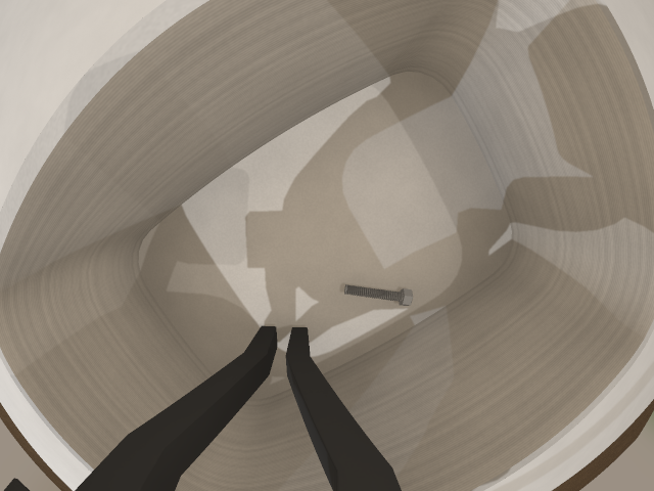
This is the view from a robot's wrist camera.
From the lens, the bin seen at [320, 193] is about 100 mm away.
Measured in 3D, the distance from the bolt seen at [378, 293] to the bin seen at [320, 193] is 44 mm.
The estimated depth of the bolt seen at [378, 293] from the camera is 104 mm.
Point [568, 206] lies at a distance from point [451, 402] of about 71 mm.
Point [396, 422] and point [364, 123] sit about 103 mm from each other.
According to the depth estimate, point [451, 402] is 65 mm from the camera.
